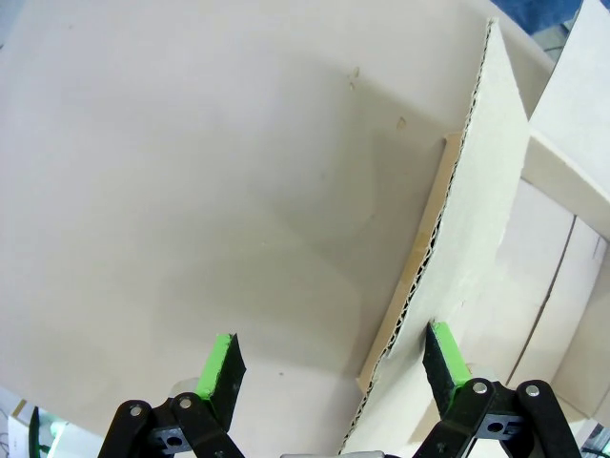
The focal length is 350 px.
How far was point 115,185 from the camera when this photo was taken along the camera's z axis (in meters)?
0.246

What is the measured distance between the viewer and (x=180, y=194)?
259 millimetres

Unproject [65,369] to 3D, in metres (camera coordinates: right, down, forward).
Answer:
(-0.234, 0.132, 0.262)

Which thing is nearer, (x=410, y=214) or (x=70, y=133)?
(x=70, y=133)

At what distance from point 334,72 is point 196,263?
0.633 feet

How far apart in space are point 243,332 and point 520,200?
315mm

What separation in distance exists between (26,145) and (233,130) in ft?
0.614

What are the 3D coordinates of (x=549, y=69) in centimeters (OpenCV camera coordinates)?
(29.6, -20.0, 30.9)

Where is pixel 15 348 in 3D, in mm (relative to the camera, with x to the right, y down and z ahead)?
(-293, 116, 247)

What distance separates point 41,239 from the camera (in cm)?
23.8

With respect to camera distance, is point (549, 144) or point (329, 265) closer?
point (549, 144)

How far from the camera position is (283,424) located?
320mm

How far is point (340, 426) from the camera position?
1.100ft

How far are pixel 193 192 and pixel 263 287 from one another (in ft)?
0.319

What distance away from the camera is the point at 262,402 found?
31.0cm

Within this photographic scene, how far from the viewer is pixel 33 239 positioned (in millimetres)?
237

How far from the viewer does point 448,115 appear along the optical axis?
0.292 metres

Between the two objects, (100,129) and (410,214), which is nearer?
(100,129)

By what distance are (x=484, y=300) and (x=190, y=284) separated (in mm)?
299

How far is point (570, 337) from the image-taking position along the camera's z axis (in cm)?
39.9

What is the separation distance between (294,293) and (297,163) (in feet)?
0.358
